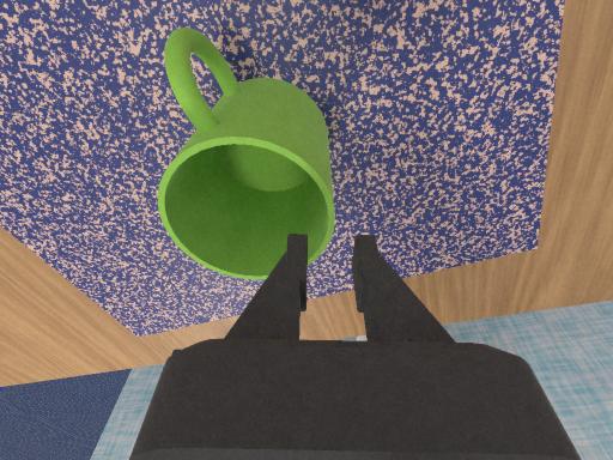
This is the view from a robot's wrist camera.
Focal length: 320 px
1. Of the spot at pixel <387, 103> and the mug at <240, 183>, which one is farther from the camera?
mug at <240, 183>
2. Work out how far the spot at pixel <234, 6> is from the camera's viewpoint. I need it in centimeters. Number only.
17.3
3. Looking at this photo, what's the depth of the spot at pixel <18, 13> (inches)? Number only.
7.0
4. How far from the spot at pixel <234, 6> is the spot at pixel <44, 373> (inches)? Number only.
20.8
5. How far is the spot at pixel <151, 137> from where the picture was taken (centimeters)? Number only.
22.1
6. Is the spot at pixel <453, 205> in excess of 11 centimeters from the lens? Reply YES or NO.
YES
